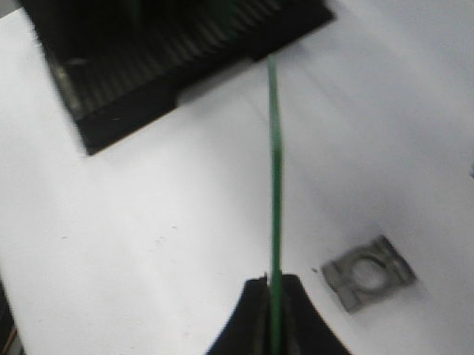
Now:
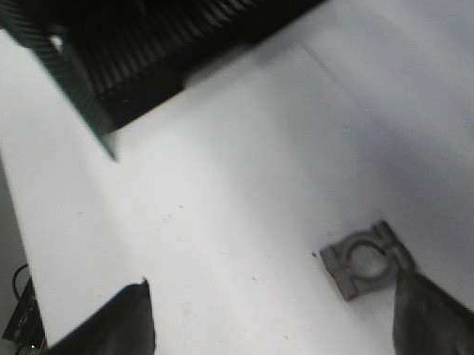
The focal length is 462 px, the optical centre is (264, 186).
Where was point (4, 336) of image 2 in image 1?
out of view
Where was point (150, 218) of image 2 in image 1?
[144, 240]
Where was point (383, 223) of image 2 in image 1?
[382, 238]
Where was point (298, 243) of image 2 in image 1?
[301, 262]
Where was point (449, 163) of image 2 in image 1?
[442, 180]
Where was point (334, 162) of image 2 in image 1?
[331, 179]
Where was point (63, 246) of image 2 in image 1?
[51, 273]
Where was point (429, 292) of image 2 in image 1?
on the gripper
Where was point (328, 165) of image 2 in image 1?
[325, 183]
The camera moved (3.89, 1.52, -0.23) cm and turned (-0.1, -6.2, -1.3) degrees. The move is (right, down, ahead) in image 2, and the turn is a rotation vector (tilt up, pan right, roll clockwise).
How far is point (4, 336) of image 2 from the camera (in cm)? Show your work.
In image 1: out of view, so can't triangulate
Depth by eye ≈ 122.7 cm
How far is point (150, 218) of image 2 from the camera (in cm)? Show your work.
In image 1: (144, 240)
Lens distortion: small
Without the rotation = (144, 240) rotated by (0.1, 6.2, 1.3) degrees = (195, 236)
Parallax in x = 195 - 150 = 45 px
Pixels from centre = 195 - 264 = -69 px
Depth = (focal length * move right - pixels from centre * move ahead) / parallax = (462 * 3.89 - (-69) * (-0.23)) / 45 = (1797.18 - 15.87) / 45 = 1781.31 / 45 = 39.6 cm
